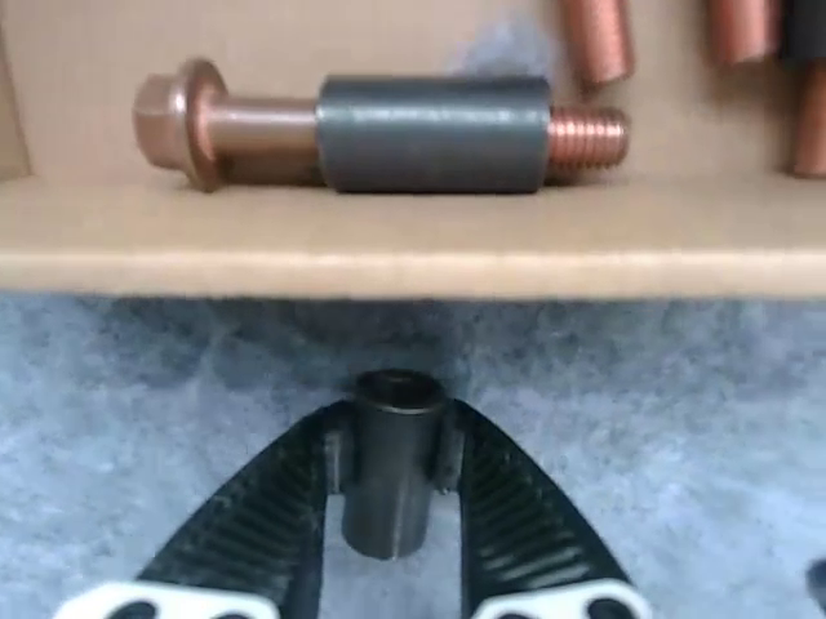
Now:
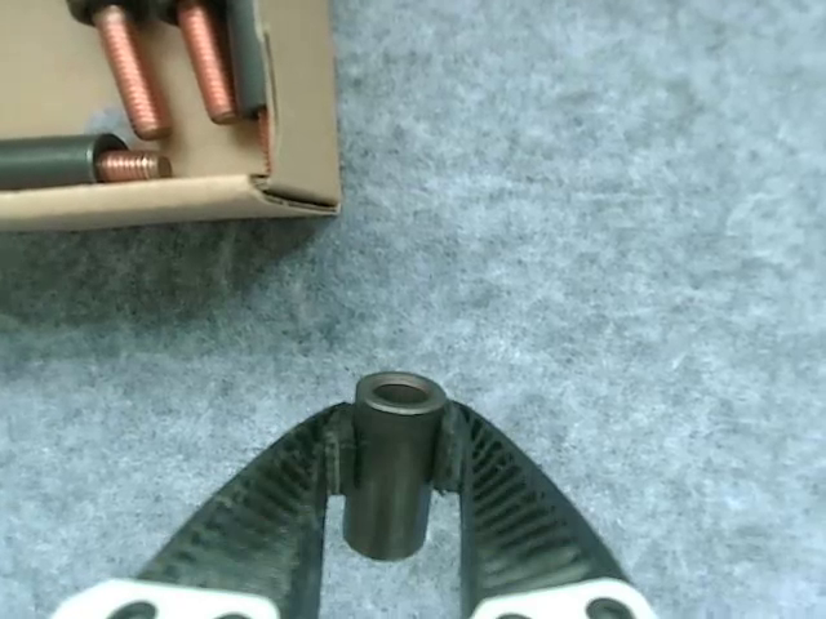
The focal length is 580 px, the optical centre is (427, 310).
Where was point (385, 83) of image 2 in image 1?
out of view
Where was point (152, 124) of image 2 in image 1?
[617, 67]
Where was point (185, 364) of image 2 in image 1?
[556, 403]
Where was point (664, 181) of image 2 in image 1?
out of view
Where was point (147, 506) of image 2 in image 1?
hidden
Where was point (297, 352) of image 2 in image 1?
[731, 396]
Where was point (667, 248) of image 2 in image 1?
out of view
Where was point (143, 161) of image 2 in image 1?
[612, 129]
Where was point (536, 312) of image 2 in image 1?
out of view
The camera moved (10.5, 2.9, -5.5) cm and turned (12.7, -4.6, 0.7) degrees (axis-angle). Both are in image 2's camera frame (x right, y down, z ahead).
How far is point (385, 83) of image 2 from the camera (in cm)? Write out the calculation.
In image 1: out of view, so can't triangulate
Depth ≈ 14.7 cm
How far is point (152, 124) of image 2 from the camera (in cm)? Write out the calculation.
In image 1: (617, 67)
Lens distortion: small
With the camera's turn undone = (617, 67) rotated by (-12.7, 4.6, -0.7) degrees = (654, 200)
Disparity in x = 654 - 152 = 502 px
Pixels from centre = 654 - 427 = 227 px
Depth = (focal length · move right - pixels from centre · move ahead) / disparity = (580 · 10.5 - 227 · (-5.5)) / 502 = (6090 - (-1248.5)) / 502 = 7338.5 / 502 = 14.6 cm
